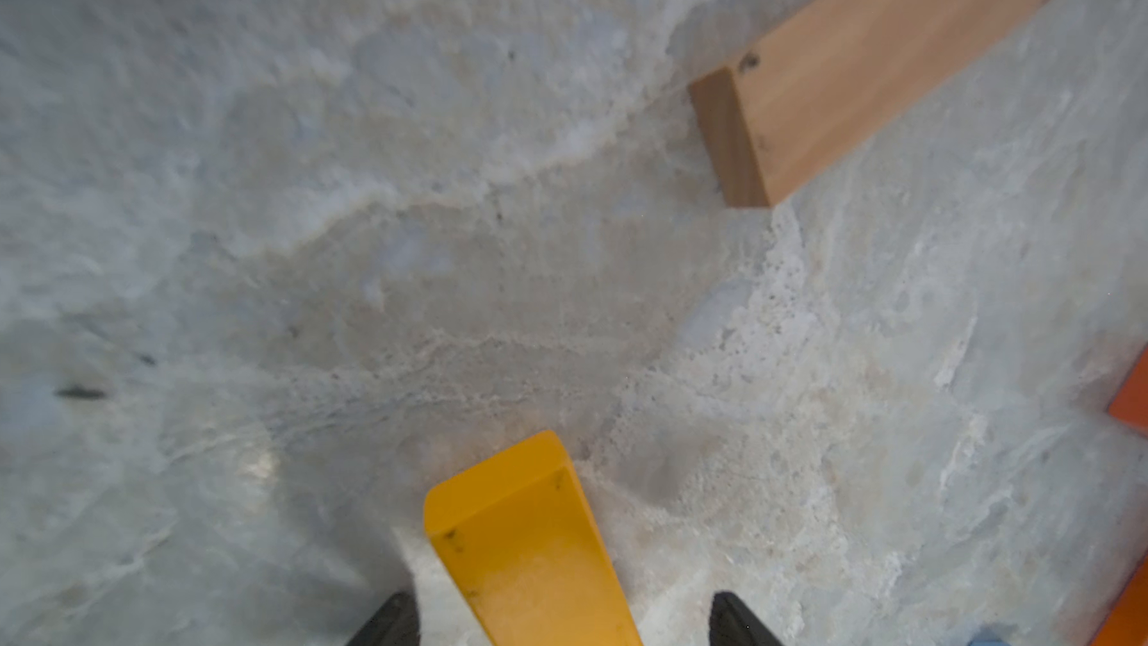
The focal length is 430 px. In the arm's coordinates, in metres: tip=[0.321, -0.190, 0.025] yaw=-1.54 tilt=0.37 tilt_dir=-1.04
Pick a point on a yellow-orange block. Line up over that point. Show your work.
Yellow-orange block: pixel (532, 573)
Where the gripper would land: (566, 608)
Error right in the image: about -0.009 m
Error up in the image: about 0.015 m
Image right, in the arm's axes = (cos(yaw), sin(yaw)) = (cos(-1.54), sin(-1.54)) = (0.031, -1.000)
Image up, in the arm's axes = (-sin(yaw), cos(yaw)) = (1.000, 0.031)
Move = error right * image right + error up * image up = -0.009 * (0.031, -1.000) + 0.015 * (1.000, 0.031) = (0.015, 0.009) m
New position = tip + move = (0.321, -0.190) + (0.015, 0.009) = (0.336, -0.181) m
Length of the move = sqrt(0.015^2 + 0.009^2) = 0.017 m
Lined up to begin with (within 0.02 m)? 0.017 < 0.02, so yes
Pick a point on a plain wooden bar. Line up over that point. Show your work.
Plain wooden bar: pixel (858, 74)
Where the gripper would land: (566, 608)
Error right in the image: about 0.053 m
Error up in the image: about 0.100 m
Image right, in the arm's axes = (cos(yaw), sin(yaw)) = (cos(-1.54), sin(-1.54)) = (0.031, -1.000)
Image up, in the arm's axes = (-sin(yaw), cos(yaw)) = (1.000, 0.031)
Move = error right * image right + error up * image up = 0.053 * (0.031, -1.000) + 0.100 * (1.000, 0.031) = (0.102, -0.050) m
New position = tip + move = (0.321, -0.190) + (0.102, -0.050) = (0.423, -0.240) m
Length of the move = sqrt(0.102^2 + (-0.050)^2) = 0.114 m
Lined up to begin with (within 0.02 m)? 0.114 >= 0.02, so no
